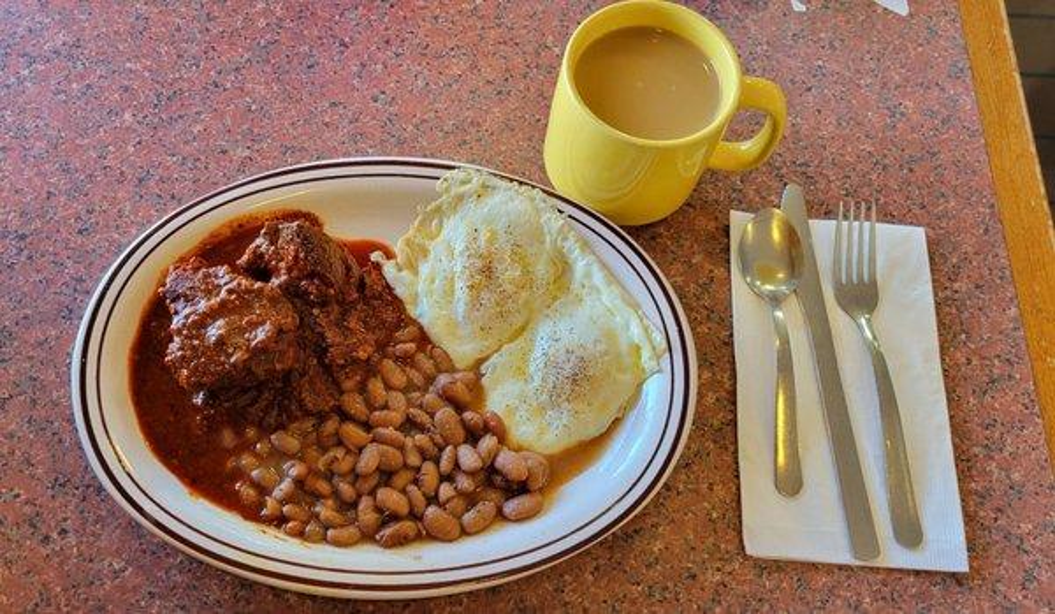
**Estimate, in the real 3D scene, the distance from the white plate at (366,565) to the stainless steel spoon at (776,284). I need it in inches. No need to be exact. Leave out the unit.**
10

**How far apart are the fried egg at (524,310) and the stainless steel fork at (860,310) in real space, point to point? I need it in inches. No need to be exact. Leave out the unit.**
7

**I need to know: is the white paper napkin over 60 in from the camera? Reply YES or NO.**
NO

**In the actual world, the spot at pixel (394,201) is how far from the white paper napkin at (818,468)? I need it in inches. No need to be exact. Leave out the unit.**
10

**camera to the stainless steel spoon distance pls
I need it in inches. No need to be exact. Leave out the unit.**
30

